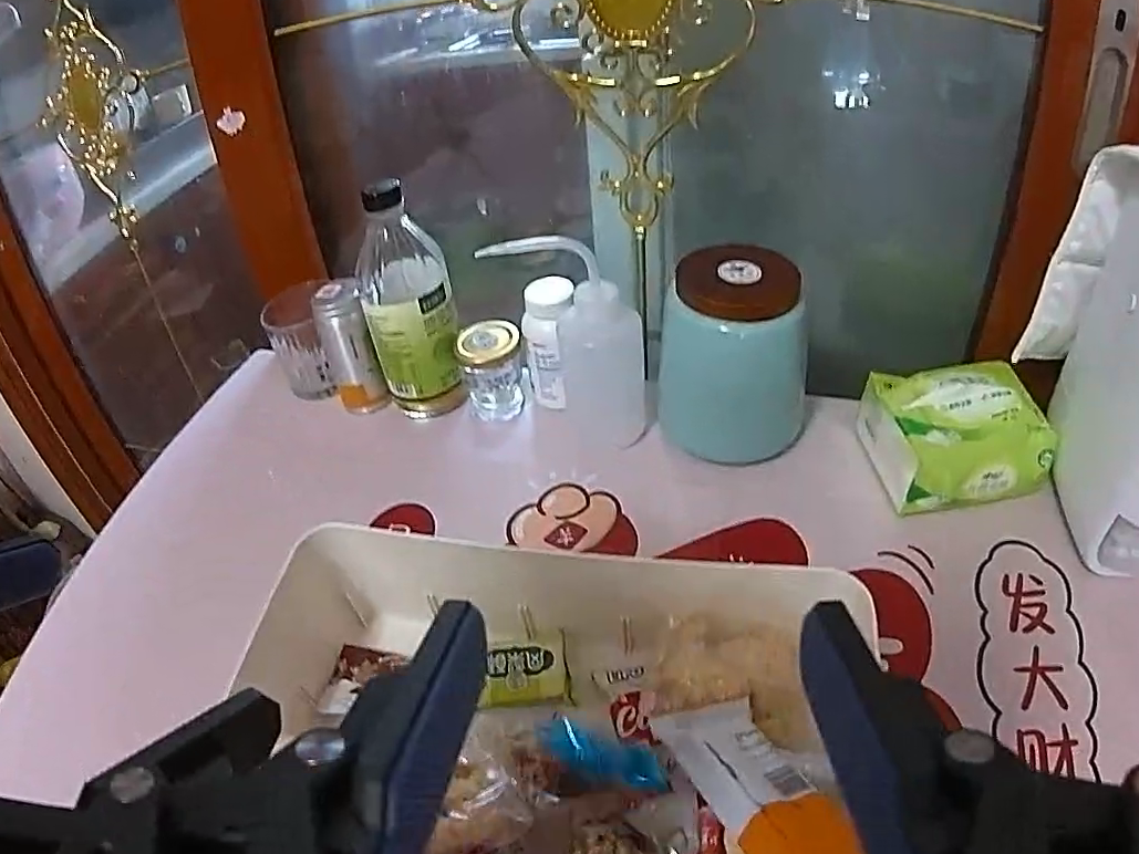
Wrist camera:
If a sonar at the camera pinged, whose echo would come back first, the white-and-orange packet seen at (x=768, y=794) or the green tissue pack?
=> the white-and-orange packet
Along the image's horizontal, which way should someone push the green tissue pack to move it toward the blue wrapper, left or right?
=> left
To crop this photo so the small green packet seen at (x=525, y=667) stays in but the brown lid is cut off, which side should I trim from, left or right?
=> right
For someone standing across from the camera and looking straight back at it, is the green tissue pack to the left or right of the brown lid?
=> left
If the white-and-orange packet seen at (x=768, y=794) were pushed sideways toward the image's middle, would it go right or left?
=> left
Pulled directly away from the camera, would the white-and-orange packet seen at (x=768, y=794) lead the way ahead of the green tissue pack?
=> no
